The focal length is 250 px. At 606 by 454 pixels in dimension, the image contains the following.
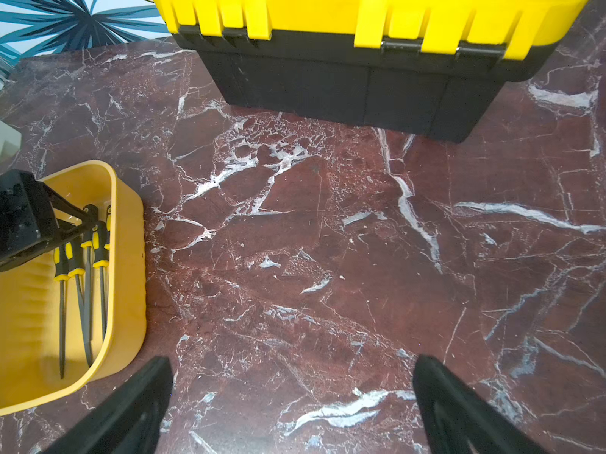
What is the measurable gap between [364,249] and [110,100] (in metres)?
0.506

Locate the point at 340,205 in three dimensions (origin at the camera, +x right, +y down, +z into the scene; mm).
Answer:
(44, -24, 309)

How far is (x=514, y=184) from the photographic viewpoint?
287mm

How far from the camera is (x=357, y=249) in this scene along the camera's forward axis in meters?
0.289

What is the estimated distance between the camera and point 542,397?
0.226m

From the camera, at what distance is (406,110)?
28.7 centimetres

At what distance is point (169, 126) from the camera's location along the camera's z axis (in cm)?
39.7

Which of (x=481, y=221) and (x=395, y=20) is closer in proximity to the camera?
(x=395, y=20)

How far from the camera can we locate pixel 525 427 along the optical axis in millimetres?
221

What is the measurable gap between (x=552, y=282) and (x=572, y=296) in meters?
0.017

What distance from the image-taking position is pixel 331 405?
244mm

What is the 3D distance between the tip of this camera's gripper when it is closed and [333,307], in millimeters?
183

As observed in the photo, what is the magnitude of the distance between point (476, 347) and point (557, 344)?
0.065 m

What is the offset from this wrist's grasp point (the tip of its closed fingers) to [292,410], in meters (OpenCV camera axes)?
(-0.007, 0.115, 0.152)

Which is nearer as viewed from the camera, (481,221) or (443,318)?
(443,318)

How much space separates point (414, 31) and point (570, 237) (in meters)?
0.241

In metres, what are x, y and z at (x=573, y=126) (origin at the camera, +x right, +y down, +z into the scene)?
(0.301, -0.105, 0.299)

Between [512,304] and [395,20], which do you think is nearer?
[395,20]

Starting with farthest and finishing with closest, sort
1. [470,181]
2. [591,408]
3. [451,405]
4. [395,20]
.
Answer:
[470,181] > [591,408] > [395,20] > [451,405]

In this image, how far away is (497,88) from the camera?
23.1 cm

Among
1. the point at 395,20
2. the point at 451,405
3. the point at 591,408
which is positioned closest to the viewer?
the point at 451,405

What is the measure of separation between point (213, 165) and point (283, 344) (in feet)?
0.796

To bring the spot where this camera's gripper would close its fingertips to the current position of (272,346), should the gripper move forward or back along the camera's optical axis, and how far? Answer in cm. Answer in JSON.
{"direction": "forward", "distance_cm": 17.3}

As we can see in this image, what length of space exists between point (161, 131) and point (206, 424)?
381 mm

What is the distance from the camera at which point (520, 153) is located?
0.297 meters

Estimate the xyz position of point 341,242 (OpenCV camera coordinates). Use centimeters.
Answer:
(4.2, 1.6, 29.4)

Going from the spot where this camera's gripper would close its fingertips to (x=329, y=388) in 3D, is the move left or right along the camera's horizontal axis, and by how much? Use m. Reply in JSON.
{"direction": "right", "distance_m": 0.029}
